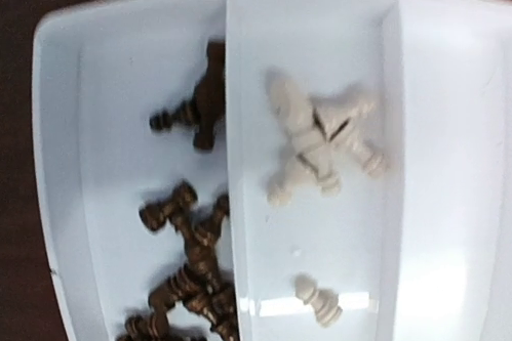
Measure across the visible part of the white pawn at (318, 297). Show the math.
Actual size ≈ 3.4 cm
Opposite edges: (301, 275), (337, 320)
Apparent size = √((337 - 301)² + (320 - 275)²) = 58 px
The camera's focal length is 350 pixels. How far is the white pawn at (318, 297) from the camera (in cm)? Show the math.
Distance = focal length · actual size / apparent size = 350 · 3.4 / 58 = 20.5 cm
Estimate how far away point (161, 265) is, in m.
0.191
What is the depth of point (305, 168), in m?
0.169
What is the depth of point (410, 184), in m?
0.186
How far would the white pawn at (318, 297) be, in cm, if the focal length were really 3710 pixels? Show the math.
Distance = focal length · actual size / apparent size = 3710 · 3.4 / 58 = 217.5 cm
